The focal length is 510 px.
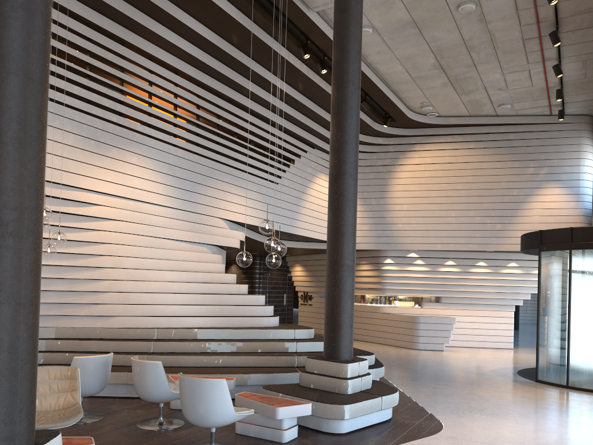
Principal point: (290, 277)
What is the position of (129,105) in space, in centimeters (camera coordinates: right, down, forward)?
(-250, -267, 792)

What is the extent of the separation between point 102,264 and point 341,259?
361 cm

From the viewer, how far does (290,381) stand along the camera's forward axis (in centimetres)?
736

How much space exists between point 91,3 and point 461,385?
26.8ft

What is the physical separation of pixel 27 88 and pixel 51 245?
146 inches

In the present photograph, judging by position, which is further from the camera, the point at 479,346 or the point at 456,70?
the point at 479,346

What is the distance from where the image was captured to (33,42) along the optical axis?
104 inches

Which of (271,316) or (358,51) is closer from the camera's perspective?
(358,51)

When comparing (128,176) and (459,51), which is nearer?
(128,176)

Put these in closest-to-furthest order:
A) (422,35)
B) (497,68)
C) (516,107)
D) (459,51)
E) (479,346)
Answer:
(422,35)
(459,51)
(497,68)
(516,107)
(479,346)

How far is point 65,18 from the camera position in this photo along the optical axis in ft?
22.6

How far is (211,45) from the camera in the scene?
854cm

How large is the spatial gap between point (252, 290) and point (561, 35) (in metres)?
13.1

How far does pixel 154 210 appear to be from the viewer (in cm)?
834

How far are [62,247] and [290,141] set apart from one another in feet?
21.6

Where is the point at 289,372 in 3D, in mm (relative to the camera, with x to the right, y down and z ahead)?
(-11, 1367, 7387)

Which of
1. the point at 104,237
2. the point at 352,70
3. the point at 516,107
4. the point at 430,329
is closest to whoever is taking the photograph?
the point at 352,70

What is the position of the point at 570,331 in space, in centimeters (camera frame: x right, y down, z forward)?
(481, 92, 876)

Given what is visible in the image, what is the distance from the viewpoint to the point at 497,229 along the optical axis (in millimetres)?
13304

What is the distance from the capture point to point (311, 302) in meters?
17.8

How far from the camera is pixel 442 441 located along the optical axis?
5447mm

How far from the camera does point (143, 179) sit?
8.08 meters

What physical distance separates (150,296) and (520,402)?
5780 millimetres
